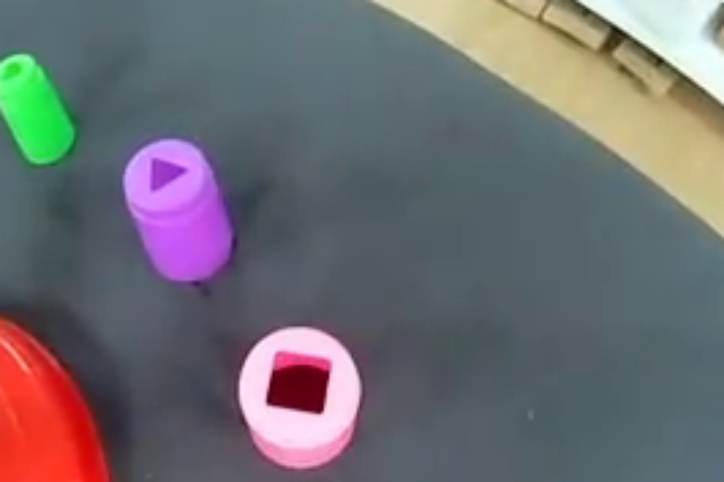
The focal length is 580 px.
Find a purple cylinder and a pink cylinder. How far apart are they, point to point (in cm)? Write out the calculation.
Purple cylinder: pixel (181, 205), depth ≈ 18.5 cm
Pink cylinder: pixel (298, 396), depth ≈ 16.9 cm
Gap in the image plane ≈ 7.3 cm
Depth gap = 18.5 - 16.9 = 1.6 cm
Distance = √(gap in the image plane² + depth gap²) = √(7.3² + 1.6²) = 7.5 cm
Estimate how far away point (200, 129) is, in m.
0.255
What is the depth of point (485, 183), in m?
0.253
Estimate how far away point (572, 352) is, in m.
0.226
